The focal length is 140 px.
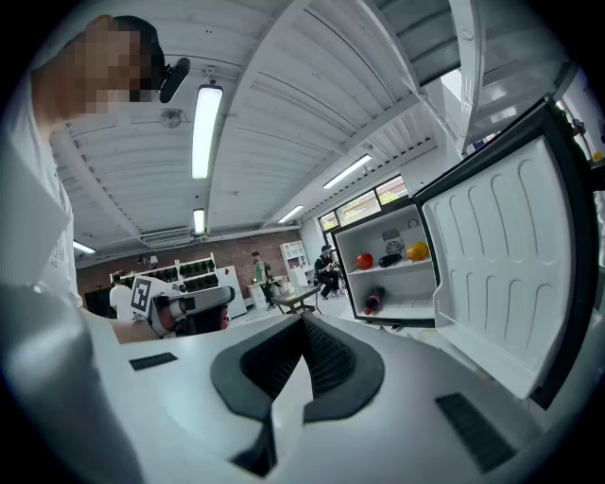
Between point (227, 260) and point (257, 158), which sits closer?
point (257, 158)

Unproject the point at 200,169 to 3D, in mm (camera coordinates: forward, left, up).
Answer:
(1419, 1249, 885)

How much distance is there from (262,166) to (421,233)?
2567 millimetres

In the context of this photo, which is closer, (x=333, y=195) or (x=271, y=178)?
(x=271, y=178)

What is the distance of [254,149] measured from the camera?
1888 millimetres

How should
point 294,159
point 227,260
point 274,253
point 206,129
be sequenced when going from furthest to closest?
point 274,253 > point 227,260 > point 294,159 > point 206,129

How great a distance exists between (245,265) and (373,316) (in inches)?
171.28

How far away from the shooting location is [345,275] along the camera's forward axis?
0.654 meters

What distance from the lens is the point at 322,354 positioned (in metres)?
0.077

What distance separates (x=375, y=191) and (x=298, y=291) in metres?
3.681

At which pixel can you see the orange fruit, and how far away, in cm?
(416, 250), 42.1 cm

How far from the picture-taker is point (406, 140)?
7.813 feet

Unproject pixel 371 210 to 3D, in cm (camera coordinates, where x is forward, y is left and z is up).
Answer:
(411.4, -209.3, 97.9)

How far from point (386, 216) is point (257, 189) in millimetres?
3075

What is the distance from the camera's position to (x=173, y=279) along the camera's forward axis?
113.63 inches

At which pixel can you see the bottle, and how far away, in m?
[373,301], 0.615 m

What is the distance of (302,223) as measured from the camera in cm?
508.1

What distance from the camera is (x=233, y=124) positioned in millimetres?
1162

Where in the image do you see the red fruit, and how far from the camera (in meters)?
(364, 261), 0.596 meters

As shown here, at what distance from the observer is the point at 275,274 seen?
15.442ft
